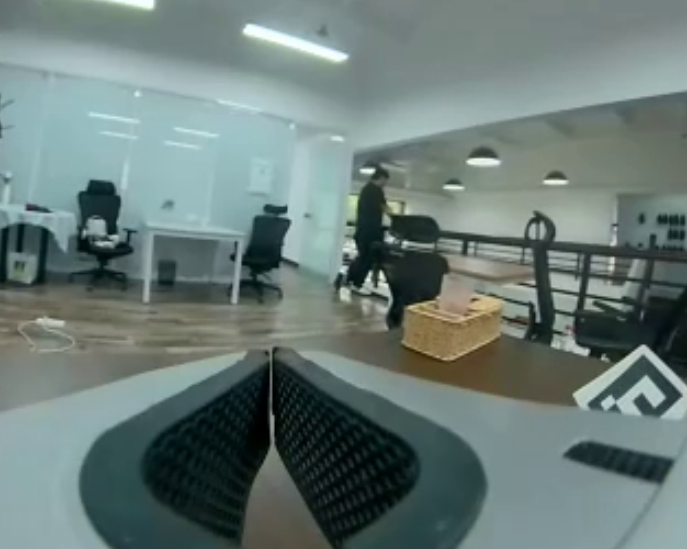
Q: what depth is point (121, 192) at
A. 4.59m B. 3.09m
A: B.
Q: does point (185, 132) sit closer to the lens than point (77, 170) does
A. No B. Yes
A: A.
Q: What is the distance between the camera and point (23, 29)?
A. 1.91m B. 0.91m
A: A.
Q: Distance from point (312, 271) to point (345, 312)?
A. 1.22m B. 1.80m
A: B.
Q: Camera-wise, point (312, 271) or point (224, 242), which is closer?
A. point (224, 242) B. point (312, 271)
A: A.
Q: What distance separates point (345, 312) from the camera?
A. 3.75m B. 1.11m C. 0.60m D. 2.04m
A: A.
Q: How much distance lies between point (224, 242) and point (23, 29), point to point?
A. 3.67m B. 1.76m
A: A.
